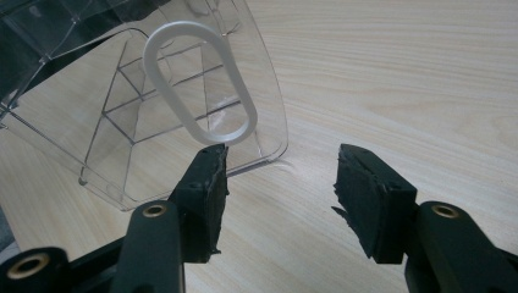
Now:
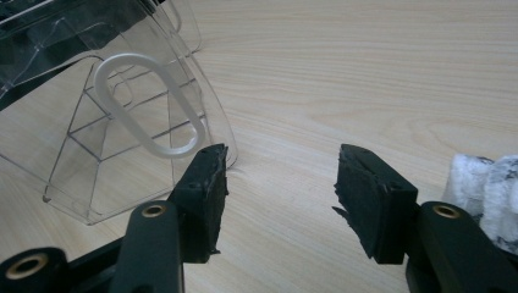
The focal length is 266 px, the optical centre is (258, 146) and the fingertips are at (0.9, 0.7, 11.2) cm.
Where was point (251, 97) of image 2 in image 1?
[297, 82]
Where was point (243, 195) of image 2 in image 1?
[291, 191]
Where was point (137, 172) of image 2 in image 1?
[172, 158]
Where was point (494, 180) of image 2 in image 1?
out of view
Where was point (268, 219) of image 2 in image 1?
[315, 215]
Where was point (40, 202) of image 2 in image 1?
[75, 184]
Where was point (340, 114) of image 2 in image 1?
[404, 105]
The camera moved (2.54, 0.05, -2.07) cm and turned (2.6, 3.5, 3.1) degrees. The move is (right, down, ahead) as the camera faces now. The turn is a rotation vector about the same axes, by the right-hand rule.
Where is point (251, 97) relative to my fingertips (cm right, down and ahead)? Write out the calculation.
Same point in image 1: (297, 82)
Lens distortion: small
With the camera's turn undone = (297, 82) rotated by (-2.6, -3.5, -3.1) degrees = (277, 93)
Shift in x = 277 - 251 = 26 px
Pixels from centre = 277 - 258 = 19 px
Depth = (focal length * move right - pixels from centre * move ahead) / shift = (266 * 2.54 - 19 * (-2.07)) / 26 = (675.64 - (-39.33)) / 26 = 714.97 / 26 = 27.5 cm
Right of the camera = (x - centre x) * depth / focal length = (251 - 258) * 27.5 / 266 = -0.7 cm
Down from the camera = (y - centre y) * depth / focal length = (97 - 146) * 27.5 / 266 = -5.1 cm
Offset = (right, down, depth) - fingertips = (-0.7, -5.1, 27.5) - (0.9, 0.7, 11.2) = (-1.6, -5.8, 16.3) cm
Is that point where the fingertips would close? no
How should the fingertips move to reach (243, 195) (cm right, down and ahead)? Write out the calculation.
Same point in image 1: (291, 191)
Lens distortion: small
With the camera's turn undone = (291, 191) rotated by (-2.6, -3.5, -3.1) degrees = (278, 202)
Shift in x = 278 - 243 = 35 px
Pixels from centre = 278 - 258 = 20 px
Depth = (focal length * move right - pixels from centre * move ahead) / shift = (266 * 2.54 - 20 * (-2.07)) / 35 = (675.64 - (-41.4)) / 35 = 717.04 / 35 = 20.5 cm
Right of the camera = (x - centre x) * depth / focal length = (243 - 258) * 20.5 / 266 = -1.2 cm
Down from the camera = (y - centre y) * depth / focal length = (195 - 146) * 20.5 / 266 = 3.8 cm
Offset = (right, down, depth) - fingertips = (-1.2, 3.8, 20.5) - (0.9, 0.7, 11.2) = (-2.1, 3.1, 9.3) cm
Is that point where the fingertips would close? no
